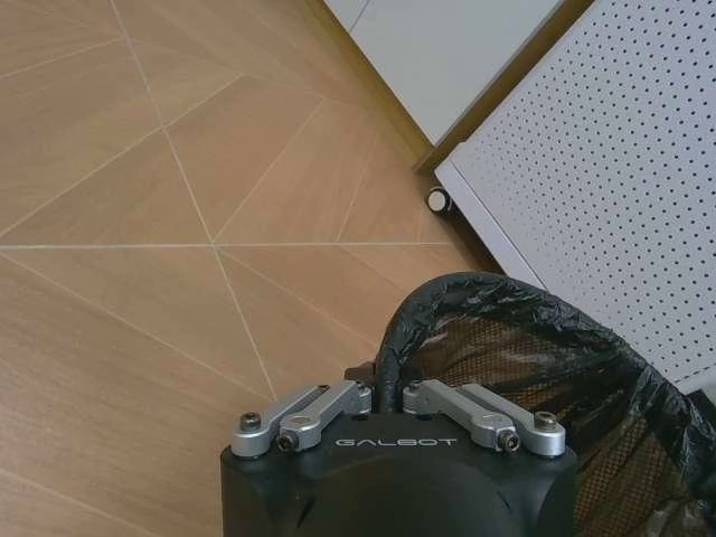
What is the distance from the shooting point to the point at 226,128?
2.201 feet

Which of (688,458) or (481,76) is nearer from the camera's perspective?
(688,458)

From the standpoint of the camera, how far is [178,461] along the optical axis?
0.35m

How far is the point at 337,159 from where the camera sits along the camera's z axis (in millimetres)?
805

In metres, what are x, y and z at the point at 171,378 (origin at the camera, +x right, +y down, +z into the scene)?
(-0.169, 0.094, 0.391)

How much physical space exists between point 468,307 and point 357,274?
382 mm

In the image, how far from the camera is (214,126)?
2.141 feet

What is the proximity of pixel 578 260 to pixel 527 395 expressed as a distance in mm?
484

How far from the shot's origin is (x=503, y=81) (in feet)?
2.66

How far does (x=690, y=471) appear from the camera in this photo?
238mm

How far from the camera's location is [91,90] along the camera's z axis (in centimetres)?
55.6

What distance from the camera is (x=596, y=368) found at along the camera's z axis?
272mm

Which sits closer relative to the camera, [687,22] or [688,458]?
[688,458]

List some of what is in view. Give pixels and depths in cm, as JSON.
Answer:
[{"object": "bin", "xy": [515, 337], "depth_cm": 27.7}]

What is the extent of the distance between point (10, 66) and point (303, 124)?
43.2cm

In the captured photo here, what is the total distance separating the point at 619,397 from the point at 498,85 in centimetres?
70.4

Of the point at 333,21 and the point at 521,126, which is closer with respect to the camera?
the point at 521,126

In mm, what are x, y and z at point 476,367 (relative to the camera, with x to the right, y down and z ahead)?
(73, 59, 276)
